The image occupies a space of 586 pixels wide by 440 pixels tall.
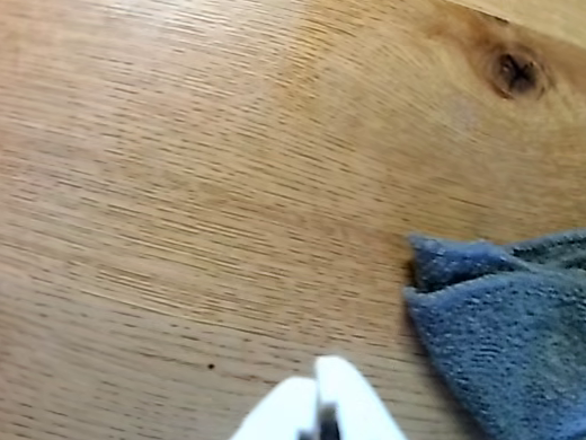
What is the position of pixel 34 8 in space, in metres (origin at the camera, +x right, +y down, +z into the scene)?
(-0.073, -0.060, 0.122)

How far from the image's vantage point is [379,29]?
0.14m

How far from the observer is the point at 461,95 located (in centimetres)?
13.6

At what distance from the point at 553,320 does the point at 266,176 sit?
3.30 inches

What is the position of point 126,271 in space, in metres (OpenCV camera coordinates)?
(-0.038, 0.012, 0.115)

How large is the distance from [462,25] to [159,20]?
88 mm

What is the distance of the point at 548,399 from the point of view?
4.53 inches

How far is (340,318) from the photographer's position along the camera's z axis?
0.12 meters

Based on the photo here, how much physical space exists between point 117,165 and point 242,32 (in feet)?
0.16

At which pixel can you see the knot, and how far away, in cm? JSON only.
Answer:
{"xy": [514, 70], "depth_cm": 14.1}

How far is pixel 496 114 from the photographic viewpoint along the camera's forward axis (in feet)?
0.45

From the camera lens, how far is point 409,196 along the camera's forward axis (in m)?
0.13

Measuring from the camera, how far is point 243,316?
117mm

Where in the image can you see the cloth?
[542,355]

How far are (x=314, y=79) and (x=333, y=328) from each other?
0.06m

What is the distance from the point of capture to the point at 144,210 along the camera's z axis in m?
0.12
